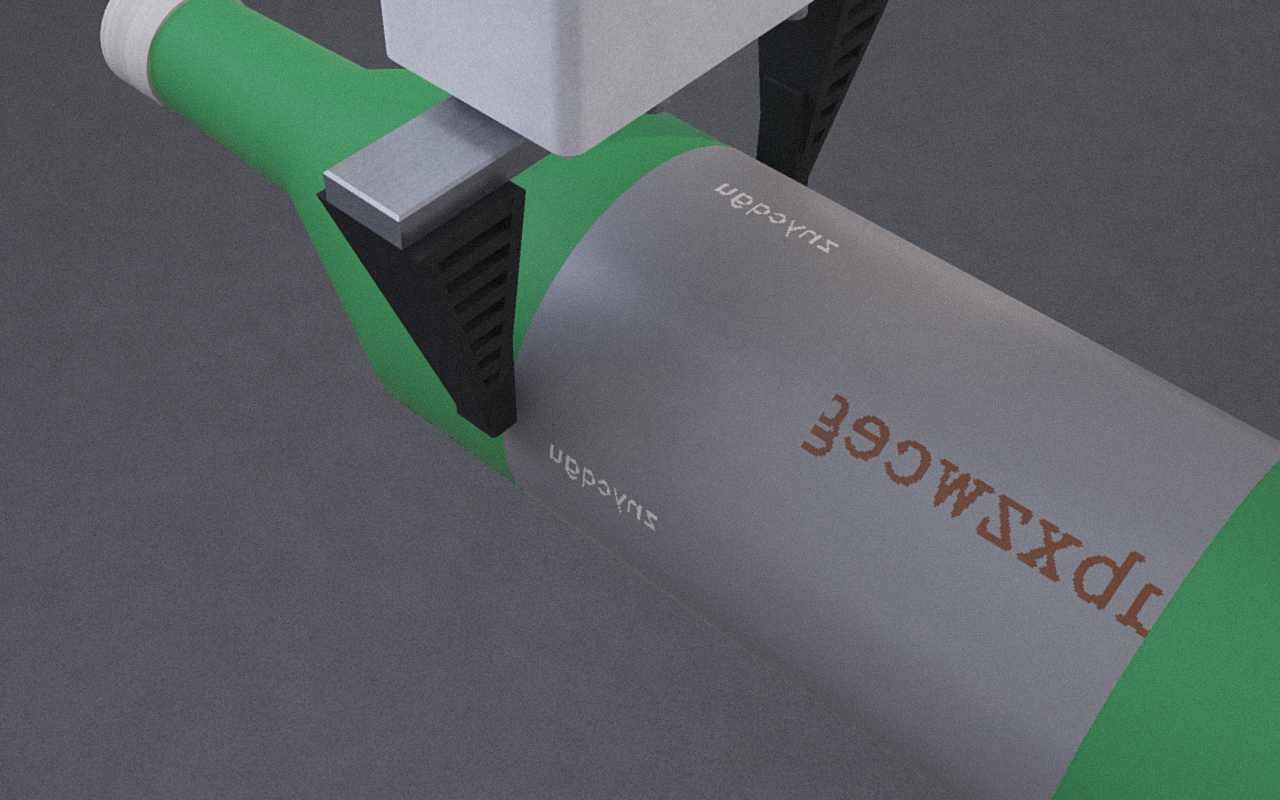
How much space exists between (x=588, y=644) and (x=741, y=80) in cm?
102.9

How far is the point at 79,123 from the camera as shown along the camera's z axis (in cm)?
220.4

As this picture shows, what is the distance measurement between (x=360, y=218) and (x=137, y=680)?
1468 mm

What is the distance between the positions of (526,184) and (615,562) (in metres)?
1.435

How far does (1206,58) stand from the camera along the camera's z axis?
237.5 cm

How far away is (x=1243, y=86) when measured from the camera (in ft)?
7.632

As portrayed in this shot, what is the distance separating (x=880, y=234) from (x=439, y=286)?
0.271ft

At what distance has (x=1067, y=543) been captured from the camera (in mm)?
219

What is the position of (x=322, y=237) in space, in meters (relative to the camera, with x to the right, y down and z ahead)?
(-0.062, -0.032, 0.303)

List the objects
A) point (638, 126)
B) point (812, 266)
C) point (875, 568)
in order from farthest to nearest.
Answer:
point (638, 126)
point (812, 266)
point (875, 568)

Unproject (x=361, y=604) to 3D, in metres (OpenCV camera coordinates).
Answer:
(-0.295, 0.216, 1.642)

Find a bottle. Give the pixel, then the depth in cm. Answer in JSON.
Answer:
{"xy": [823, 440], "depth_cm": 23.6}

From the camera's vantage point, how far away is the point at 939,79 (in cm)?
232.2

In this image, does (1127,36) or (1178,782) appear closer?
(1178,782)

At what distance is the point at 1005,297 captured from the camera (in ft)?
0.842

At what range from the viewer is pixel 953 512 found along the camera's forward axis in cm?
22.6

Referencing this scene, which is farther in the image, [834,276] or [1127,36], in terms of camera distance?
[1127,36]

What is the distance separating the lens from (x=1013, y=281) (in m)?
2.015
